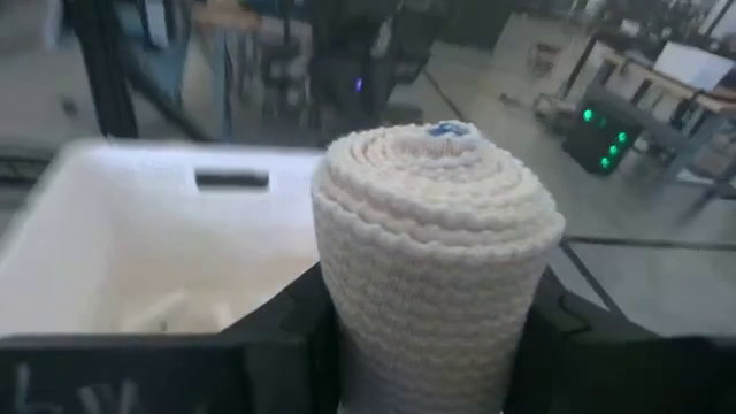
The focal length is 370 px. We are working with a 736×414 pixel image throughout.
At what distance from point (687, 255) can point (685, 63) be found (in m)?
1.353

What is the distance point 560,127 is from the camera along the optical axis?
363.2 cm

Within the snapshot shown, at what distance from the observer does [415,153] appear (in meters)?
0.072

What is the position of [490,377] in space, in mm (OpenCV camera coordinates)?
(24, 33, 72)

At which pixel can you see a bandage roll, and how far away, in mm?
(436, 246), 58 mm

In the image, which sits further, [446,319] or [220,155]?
[220,155]

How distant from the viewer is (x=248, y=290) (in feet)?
1.748

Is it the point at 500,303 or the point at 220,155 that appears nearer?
the point at 500,303

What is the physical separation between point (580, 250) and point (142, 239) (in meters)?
2.332

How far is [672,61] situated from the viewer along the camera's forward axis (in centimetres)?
267.8

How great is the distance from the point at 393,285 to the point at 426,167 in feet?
0.073

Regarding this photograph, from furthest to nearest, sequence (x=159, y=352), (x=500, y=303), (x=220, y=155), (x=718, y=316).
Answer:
(x=718, y=316), (x=220, y=155), (x=500, y=303), (x=159, y=352)

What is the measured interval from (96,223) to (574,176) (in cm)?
318.8

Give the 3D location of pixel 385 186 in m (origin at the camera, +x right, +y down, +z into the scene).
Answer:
(0.003, -0.003, 0.062)

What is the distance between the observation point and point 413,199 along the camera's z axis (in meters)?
0.060

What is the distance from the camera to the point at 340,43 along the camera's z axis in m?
0.404

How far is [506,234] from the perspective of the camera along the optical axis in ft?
0.197

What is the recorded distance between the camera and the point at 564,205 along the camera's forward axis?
2551 mm
